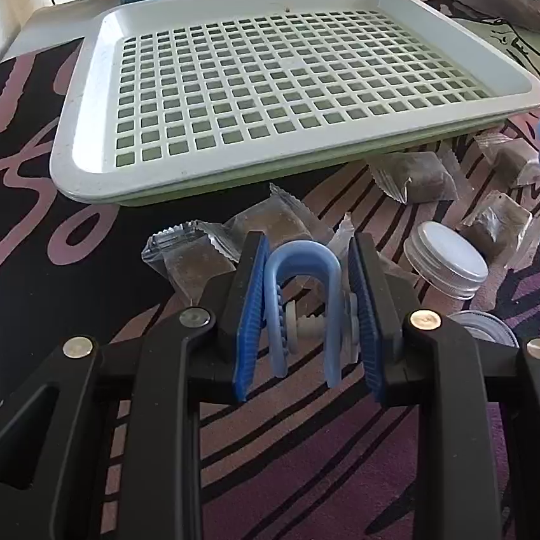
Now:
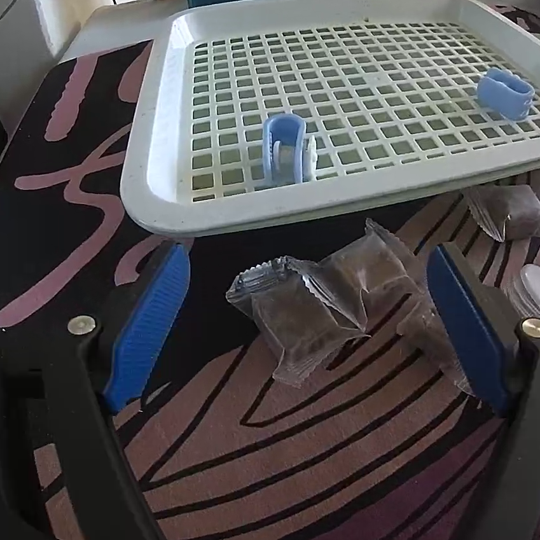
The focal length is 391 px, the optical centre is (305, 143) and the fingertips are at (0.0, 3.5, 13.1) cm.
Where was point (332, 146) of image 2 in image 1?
[243, 123]
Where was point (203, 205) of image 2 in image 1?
[118, 173]
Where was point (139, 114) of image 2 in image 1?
[68, 101]
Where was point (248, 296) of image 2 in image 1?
[160, 255]
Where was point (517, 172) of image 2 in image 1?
[422, 140]
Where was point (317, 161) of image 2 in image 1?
[229, 137]
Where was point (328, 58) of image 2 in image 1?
[247, 46]
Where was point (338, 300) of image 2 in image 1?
[241, 256]
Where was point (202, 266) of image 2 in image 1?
[124, 235]
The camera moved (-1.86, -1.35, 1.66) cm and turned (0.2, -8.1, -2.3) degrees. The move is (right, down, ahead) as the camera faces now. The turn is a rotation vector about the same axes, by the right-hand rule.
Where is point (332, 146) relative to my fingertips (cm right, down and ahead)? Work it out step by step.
Same point in image 1: (243, 123)
Lens distortion: small
Corrected for the turn = (243, 123) rotated by (-0.2, 8.1, 2.3) degrees = (300, 123)
Shift in x = 300 - 332 = -32 px
Pixels from centre = 300 - 305 = -5 px
Depth = (focal length * move right - pixels from centre * move ahead) / shift = (391 * (-1.86) - (-5) * 1.66) / (-32) = (-727.26 - (-8.3)) / (-32) = -718.96 / (-32) = 22.5 cm
Right of the camera = (x - centre x) * depth / focal length = (332 - 305) * 22.5 / 391 = 1.6 cm
Down from the camera = (y - centre y) * depth / focal length = (146 - 143) * 22.5 / 391 = 0.2 cm
Offset = (right, down, depth) - fingertips = (1.6, 0.2, 22.5) - (0.0, 3.5, 13.1) = (1.6, -3.3, 9.4) cm
Between the fingers? no
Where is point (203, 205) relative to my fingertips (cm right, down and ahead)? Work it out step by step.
Same point in image 1: (118, 173)
Lens distortion: large, but it has little effect on this depth
Corrected for the turn = (118, 173) rotated by (-0.2, 8.1, 2.3) degrees = (181, 167)
Shift in y = 167 - 205 = -38 px
Pixels from centre = 167 - 143 = 24 px
Depth = (focal length * move down - pixels from centre * move ahead) / shift = (391 * (-1.35) - 24 * 1.66) / (-38) = (-527.85 - 39.84) / (-38) = -567.69 / (-38) = 14.9 cm
Right of the camera: about -4.0 cm
Down from the camera: about 2.5 cm
Offset = (right, down, depth) - fingertips = (-4.0, 2.5, 14.9) - (0.0, 3.5, 13.1) = (-4.0, -1.0, 1.8) cm
Between the fingers? no
